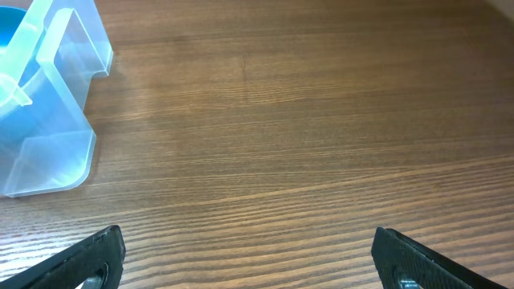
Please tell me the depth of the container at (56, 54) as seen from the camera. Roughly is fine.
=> ~237 mm.
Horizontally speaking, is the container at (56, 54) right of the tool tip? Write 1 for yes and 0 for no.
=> 0
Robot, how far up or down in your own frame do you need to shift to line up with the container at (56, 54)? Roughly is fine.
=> Up: 47 mm.
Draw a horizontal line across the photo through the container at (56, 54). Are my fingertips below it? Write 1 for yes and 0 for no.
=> 1.
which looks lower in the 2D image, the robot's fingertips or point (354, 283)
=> Point (354, 283).
